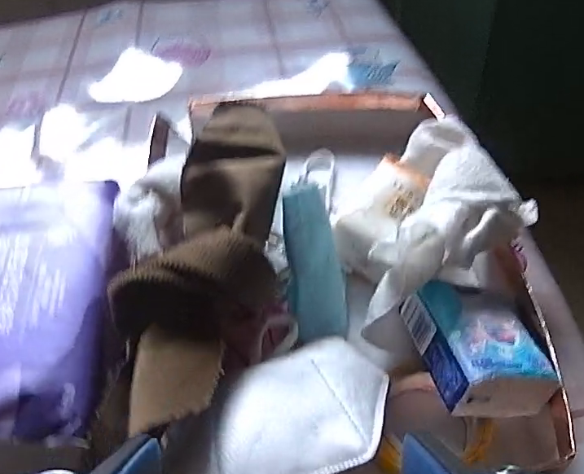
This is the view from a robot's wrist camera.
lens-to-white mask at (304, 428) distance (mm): 215
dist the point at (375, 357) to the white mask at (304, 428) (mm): 84
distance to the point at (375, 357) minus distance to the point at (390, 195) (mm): -44
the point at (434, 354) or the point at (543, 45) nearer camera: point at (434, 354)
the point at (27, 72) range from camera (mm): 525
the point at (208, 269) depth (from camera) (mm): 240
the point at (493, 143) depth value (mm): 884
